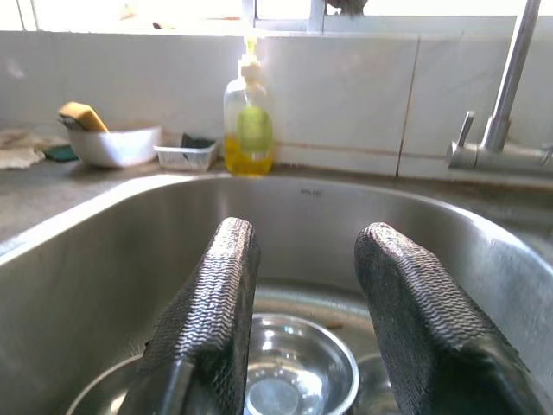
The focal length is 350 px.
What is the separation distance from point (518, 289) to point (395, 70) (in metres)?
0.31

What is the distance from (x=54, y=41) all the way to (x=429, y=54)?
594 millimetres

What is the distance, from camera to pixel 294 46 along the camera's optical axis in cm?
49.4

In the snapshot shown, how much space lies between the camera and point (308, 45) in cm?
48.9

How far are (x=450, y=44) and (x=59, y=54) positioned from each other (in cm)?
61.3

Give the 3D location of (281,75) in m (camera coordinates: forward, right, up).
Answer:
(0.511, 0.006, 0.187)

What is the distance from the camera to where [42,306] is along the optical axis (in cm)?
30.3

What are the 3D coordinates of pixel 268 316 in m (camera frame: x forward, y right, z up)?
(0.416, -0.011, -0.136)

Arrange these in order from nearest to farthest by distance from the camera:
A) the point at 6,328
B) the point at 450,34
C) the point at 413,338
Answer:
the point at 413,338 → the point at 6,328 → the point at 450,34

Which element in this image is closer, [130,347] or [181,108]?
[130,347]

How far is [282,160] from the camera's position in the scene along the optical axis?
555 millimetres

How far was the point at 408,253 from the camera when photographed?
0.08 meters

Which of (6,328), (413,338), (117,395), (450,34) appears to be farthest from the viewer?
(450,34)

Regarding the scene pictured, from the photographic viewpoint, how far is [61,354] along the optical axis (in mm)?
324

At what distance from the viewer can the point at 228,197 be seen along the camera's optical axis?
502 millimetres

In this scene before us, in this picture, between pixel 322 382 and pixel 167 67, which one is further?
pixel 167 67

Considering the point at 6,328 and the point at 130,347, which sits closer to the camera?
the point at 6,328

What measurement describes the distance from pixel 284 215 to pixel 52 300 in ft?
0.98

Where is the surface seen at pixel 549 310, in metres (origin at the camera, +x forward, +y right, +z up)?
(0.284, 0.223, -0.088)

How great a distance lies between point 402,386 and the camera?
0.230 ft

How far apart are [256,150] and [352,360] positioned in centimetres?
29.0

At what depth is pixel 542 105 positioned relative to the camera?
0.45 metres

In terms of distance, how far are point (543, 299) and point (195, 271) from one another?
0.33 m
